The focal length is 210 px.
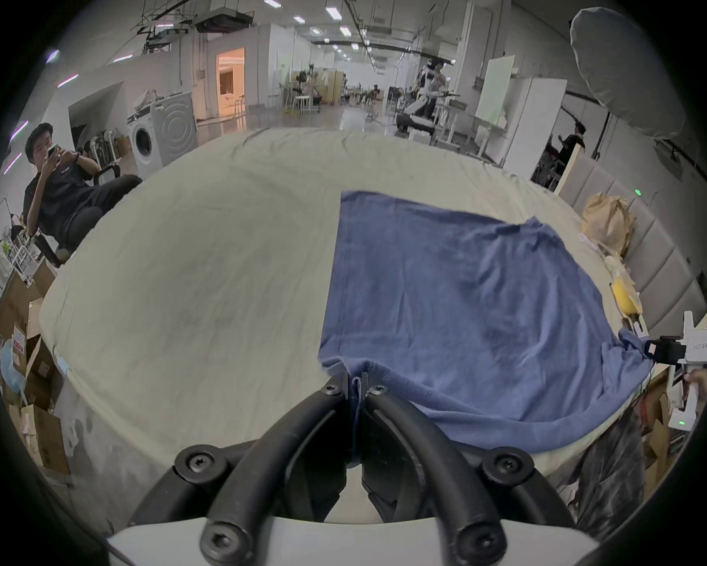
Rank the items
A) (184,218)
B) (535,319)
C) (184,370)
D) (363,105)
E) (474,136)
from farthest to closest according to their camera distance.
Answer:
(363,105), (474,136), (184,218), (535,319), (184,370)

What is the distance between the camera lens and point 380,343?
8.20 inches

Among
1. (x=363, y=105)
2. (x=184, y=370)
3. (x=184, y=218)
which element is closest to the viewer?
(x=184, y=370)

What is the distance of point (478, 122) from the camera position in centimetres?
300.2

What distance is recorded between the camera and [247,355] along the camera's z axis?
18.6cm

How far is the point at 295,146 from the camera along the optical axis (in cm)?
60.0

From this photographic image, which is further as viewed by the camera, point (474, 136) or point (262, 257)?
point (474, 136)

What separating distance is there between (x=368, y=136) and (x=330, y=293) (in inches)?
32.82

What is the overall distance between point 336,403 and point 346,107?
23.049ft

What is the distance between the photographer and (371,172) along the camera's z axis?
49.0 cm

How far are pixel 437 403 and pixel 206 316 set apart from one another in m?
0.255

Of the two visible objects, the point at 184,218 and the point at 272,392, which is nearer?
the point at 272,392

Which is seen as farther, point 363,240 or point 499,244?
point 499,244

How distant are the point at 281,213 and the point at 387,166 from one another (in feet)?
1.166

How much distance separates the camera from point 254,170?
45.2 centimetres

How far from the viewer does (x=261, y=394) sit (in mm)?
165

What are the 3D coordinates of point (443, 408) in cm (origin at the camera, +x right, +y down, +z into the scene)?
(8.2, 11.5, 16.5)

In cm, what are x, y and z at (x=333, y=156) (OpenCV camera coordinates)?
(-5.7, -36.5, 55.0)

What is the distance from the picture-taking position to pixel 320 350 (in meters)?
0.199

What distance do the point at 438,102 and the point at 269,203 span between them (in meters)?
4.197

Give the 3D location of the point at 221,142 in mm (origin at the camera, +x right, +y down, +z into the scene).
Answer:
(-564, -599, 676)

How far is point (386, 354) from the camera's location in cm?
20.1

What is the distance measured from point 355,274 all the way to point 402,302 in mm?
66
